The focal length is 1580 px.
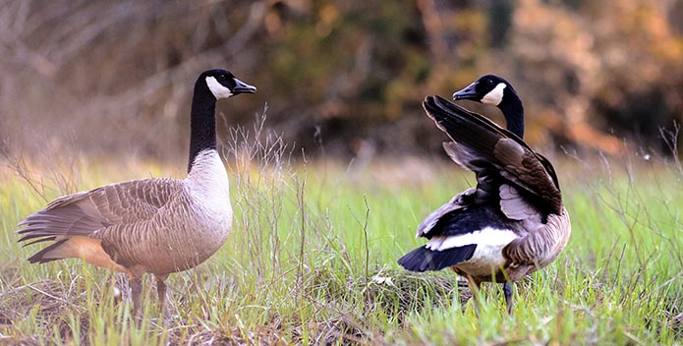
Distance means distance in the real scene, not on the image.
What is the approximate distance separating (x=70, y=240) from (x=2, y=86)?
21078mm

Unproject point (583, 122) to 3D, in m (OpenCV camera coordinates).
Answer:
(5.76, -1.21, 37.75)

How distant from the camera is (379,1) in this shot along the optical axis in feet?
103

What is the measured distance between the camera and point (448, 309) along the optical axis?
9117 millimetres

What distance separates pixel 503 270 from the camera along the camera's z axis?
29.4 ft

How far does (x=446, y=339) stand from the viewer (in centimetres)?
736

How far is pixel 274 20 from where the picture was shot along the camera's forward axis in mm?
33969

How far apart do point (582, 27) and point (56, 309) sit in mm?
31151

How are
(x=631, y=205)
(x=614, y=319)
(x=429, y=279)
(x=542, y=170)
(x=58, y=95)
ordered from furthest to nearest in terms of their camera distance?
(x=58, y=95)
(x=631, y=205)
(x=429, y=279)
(x=542, y=170)
(x=614, y=319)

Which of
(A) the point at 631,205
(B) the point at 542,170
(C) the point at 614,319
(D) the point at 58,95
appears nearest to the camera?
(C) the point at 614,319

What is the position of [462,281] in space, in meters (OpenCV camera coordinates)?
(0.86, 0.77, 11.26)

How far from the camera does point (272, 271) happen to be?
9773mm

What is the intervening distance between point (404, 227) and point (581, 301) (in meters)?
4.73

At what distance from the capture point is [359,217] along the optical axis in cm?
1517

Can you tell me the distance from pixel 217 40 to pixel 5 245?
24306mm

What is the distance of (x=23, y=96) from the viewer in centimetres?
3056

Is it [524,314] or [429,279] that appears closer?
[524,314]

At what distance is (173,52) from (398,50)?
18.9 ft

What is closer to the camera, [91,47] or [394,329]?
[394,329]

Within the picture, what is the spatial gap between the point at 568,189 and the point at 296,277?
7.53m

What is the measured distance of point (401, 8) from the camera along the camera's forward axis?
104ft

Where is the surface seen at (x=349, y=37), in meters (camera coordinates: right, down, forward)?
(0.16, -2.67, 31.28)

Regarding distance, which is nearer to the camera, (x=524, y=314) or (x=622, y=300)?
(x=524, y=314)
